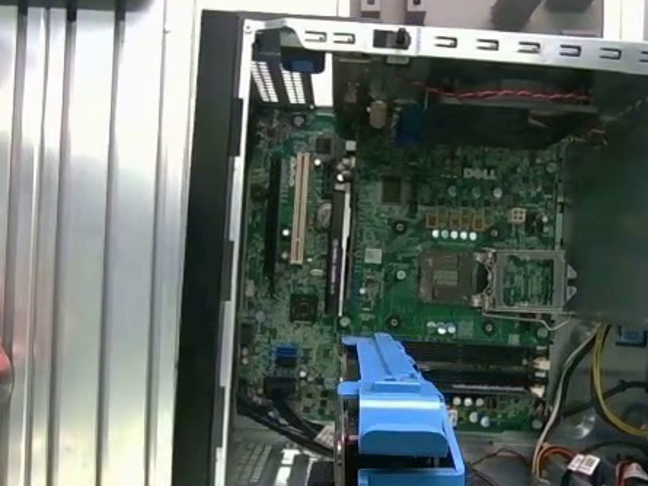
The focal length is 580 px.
I need to know which of the green motherboard at (427, 233) and the blue bracket at (398, 480) is farther from the camera.
Options: the blue bracket | the green motherboard
=> the green motherboard
Who is nearer to the camera, the surface at (316, 168) or the surface at (407, 29)?
Options: the surface at (316, 168) | the surface at (407, 29)
=> the surface at (407, 29)
Does the gap between the lens and the surface at (322, 146) exceed 0.8 m?
Options: Yes | No
=> No
Quick one: depth of the ribbed metal table at (79, 277)?
Options: 0.726 m | 0.208 m | 0.479 m | 0.316 m
=> 0.479 m
Work out how far the ribbed metal table at (79, 277) is from the green motherboard at (427, 233).
Options: 0.057 m | 0.166 m | 0.284 m | 0.097 m
=> 0.284 m
Report the depth value at the surface at (258, 186).
Options: 0.688 m | 0.458 m | 0.202 m | 0.304 m
=> 0.458 m
distance from camera to the surface at (54, 242)?
Options: 0.133 m | 0.253 m | 0.481 m
=> 0.481 m
distance camera the surface at (47, 48)
Options: 0.491 m | 0.849 m
=> 0.491 m
